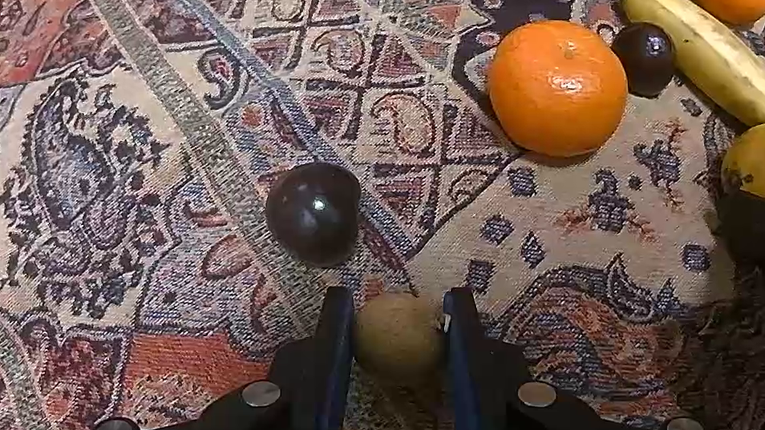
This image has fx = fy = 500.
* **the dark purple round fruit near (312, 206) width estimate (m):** 0.03
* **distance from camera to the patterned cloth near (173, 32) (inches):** 7
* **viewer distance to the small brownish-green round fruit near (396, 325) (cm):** 11
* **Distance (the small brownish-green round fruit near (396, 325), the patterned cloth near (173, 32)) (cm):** 16
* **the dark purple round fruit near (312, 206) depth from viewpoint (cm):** 13
